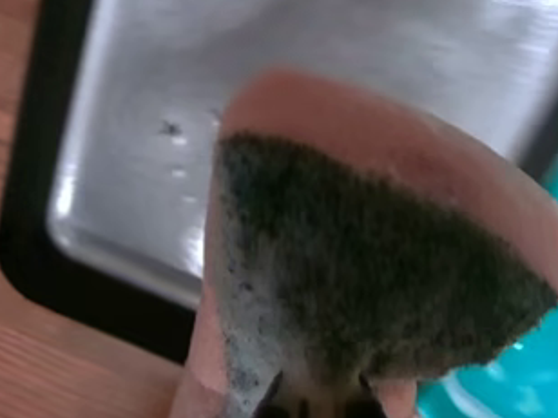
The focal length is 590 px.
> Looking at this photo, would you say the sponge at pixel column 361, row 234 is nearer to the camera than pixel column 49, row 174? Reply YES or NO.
YES
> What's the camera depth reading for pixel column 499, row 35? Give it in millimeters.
205
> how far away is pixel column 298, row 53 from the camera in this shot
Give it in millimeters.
224
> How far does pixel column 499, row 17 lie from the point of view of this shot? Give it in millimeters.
203
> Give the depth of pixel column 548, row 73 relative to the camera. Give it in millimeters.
206
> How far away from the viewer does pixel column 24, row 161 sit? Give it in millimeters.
240
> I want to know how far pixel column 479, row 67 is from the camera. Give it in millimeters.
211
